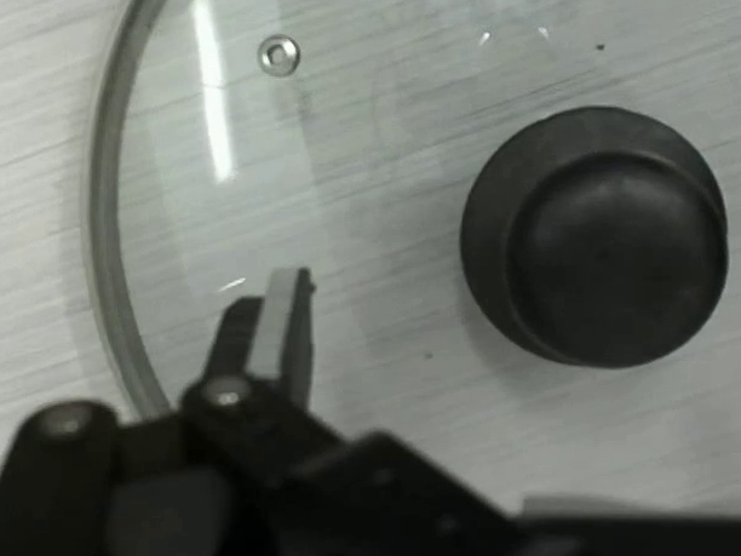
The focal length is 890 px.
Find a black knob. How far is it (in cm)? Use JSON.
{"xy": [593, 215], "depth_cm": 17.9}
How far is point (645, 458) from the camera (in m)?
0.253
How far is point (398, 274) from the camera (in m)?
0.247
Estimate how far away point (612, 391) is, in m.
0.250
